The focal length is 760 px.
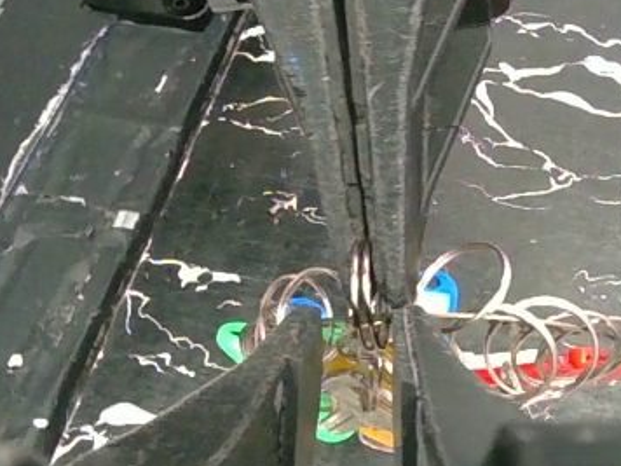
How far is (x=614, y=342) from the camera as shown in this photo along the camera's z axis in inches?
11.62

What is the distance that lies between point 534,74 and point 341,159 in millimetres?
260

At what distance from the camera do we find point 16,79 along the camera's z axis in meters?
0.394

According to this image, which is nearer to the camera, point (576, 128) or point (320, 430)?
point (320, 430)

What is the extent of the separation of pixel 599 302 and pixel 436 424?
0.246 meters

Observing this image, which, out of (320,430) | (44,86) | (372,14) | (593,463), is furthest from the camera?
(44,86)

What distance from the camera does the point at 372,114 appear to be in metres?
0.136

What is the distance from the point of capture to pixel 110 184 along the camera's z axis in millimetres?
360

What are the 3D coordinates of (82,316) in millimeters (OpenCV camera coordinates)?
(-94, 35, 328)

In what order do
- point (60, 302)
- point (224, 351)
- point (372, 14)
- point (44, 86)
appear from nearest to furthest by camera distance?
point (372, 14)
point (224, 351)
point (60, 302)
point (44, 86)

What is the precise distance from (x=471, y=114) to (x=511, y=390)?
5.40 inches

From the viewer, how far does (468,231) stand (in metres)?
0.327

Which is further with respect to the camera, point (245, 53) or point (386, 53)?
point (245, 53)

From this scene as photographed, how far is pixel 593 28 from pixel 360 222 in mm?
291

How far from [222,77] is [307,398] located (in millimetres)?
293

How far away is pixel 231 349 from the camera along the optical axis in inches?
12.24

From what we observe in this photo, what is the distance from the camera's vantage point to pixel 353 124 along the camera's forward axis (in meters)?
0.140

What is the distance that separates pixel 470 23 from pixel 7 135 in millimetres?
269

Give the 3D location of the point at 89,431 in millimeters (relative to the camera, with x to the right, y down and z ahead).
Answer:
(-83, 76, 300)

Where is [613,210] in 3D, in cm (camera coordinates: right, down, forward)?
(13.5, -1.0, 32.5)

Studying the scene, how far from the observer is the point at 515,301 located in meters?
0.308

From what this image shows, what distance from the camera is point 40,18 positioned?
41.5 cm

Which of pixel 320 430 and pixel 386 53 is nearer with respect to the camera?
pixel 386 53
